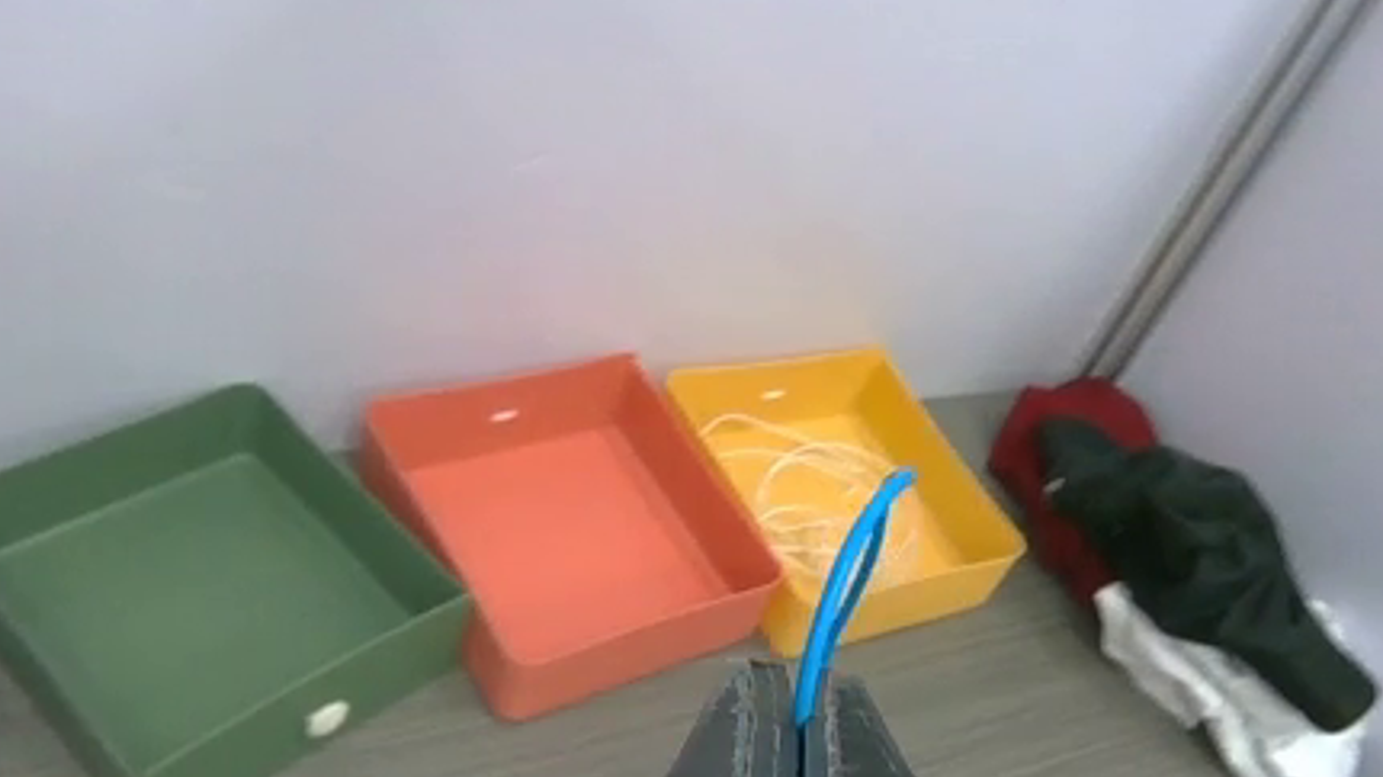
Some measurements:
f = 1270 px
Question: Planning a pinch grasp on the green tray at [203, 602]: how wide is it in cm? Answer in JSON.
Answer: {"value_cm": 19.2}

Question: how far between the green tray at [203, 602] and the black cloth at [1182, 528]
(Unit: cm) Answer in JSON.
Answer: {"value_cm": 56.6}

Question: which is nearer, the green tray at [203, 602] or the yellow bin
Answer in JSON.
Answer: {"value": "green tray"}

